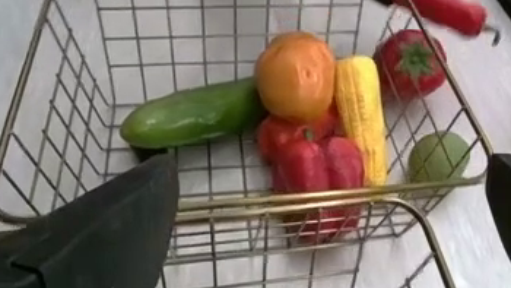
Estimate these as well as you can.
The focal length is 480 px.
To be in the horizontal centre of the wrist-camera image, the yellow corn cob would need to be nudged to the left.
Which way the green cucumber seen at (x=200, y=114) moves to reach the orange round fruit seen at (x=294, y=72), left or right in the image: right.
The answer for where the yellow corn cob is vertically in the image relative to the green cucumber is up.
